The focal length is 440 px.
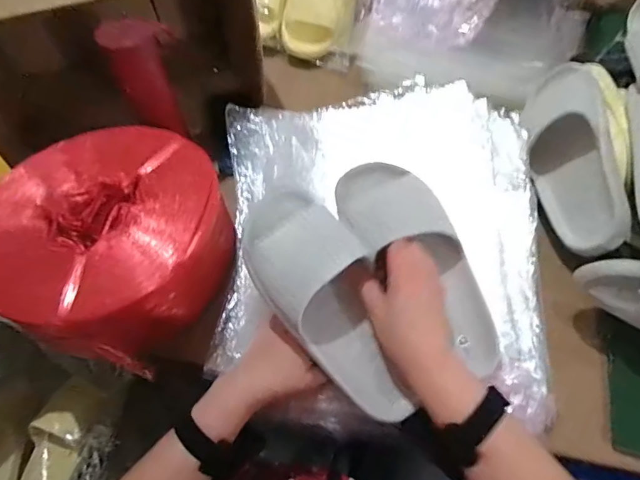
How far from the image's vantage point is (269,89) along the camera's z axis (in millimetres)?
768

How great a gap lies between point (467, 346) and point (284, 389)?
19.8cm

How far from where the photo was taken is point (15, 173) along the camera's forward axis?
1.776ft

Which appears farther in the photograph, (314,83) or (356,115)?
(314,83)

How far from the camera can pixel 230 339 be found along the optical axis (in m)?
0.53

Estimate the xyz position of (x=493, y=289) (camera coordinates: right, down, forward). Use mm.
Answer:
(198, 57, 500)

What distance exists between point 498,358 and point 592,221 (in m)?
0.25

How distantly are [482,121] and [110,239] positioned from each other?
493 mm

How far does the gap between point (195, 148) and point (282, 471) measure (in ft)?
1.39

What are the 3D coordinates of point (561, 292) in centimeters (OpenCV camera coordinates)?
(33.2, 7.4, 60.2)

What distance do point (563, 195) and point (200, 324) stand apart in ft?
1.70

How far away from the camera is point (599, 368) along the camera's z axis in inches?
20.16

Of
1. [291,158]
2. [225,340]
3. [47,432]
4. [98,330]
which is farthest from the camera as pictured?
[47,432]

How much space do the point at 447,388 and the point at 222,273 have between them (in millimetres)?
323

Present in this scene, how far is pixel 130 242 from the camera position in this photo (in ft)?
1.61

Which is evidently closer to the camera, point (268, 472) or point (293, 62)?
point (268, 472)

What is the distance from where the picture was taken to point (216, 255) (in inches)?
21.64

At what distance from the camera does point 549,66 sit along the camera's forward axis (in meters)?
0.73

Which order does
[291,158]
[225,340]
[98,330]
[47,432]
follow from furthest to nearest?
1. [47,432]
2. [291,158]
3. [225,340]
4. [98,330]

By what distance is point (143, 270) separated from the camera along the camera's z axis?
0.47 metres

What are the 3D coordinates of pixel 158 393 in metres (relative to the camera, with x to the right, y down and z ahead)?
(-0.242, 0.230, 0.653)

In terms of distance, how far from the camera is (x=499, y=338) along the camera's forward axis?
468mm

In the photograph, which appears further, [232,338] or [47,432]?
[47,432]
